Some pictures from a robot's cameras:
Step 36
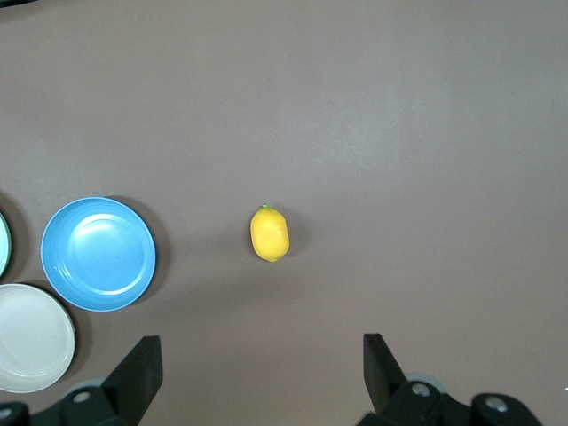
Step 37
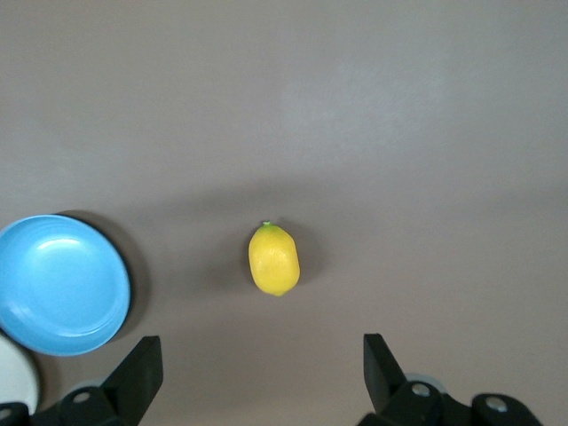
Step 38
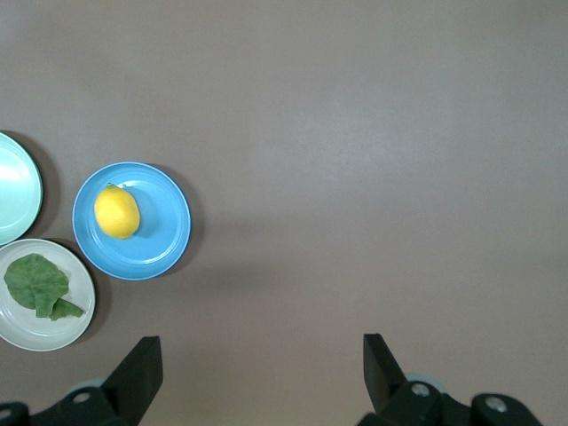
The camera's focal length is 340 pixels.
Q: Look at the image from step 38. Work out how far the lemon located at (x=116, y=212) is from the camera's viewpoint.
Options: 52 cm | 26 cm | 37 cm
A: 52 cm
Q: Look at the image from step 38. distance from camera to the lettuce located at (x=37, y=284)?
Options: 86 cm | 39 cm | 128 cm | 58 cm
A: 58 cm
